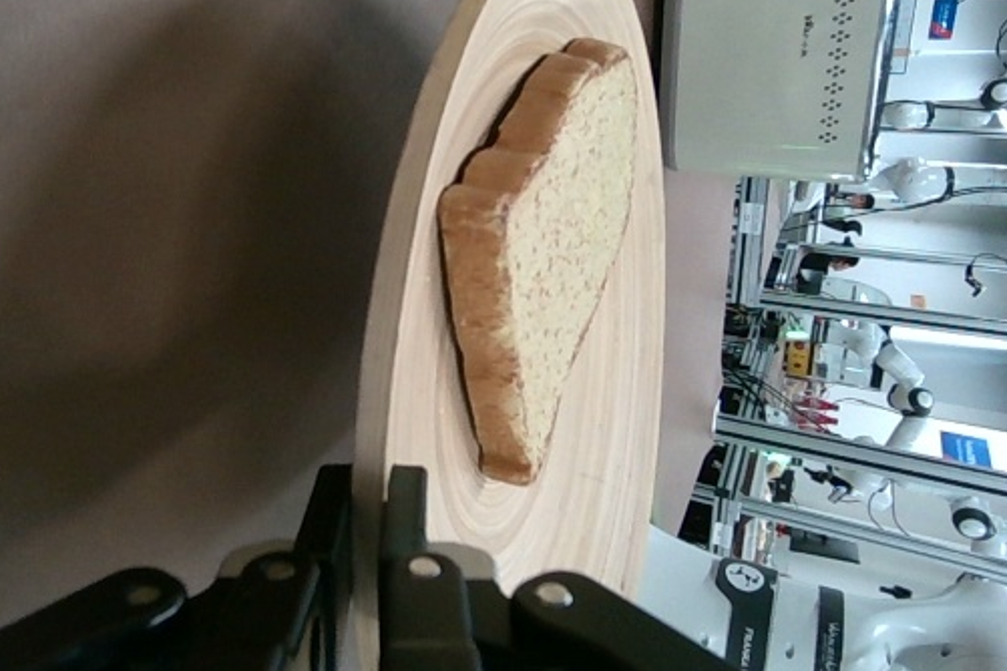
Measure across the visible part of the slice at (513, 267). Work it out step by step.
Physical size ≈ 13.0 cm
Edge pixels: (466, 402), (594, 40)
Size in pixels = √((594 − 466)² + (402 − 40)²) = 384 px
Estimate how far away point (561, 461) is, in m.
0.314
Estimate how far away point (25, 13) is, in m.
0.166
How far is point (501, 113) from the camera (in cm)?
23.7
